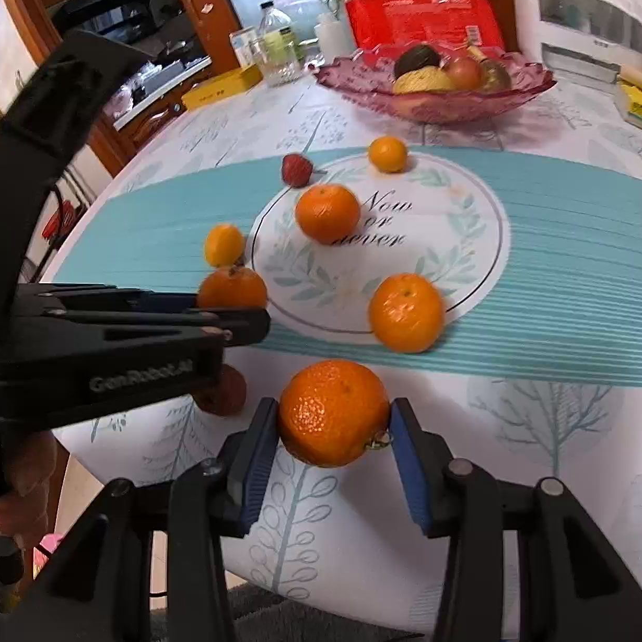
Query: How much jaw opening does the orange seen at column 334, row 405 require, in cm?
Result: 4.2cm wide.
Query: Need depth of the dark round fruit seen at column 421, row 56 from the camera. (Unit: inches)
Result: It's roughly 10.5in from the lens.
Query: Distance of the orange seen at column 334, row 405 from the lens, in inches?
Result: Maybe 4.1in.
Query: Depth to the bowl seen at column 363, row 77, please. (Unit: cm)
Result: Its depth is about 32.8cm.
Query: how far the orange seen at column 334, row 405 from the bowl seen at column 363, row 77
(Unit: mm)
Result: That's roughly 418mm.
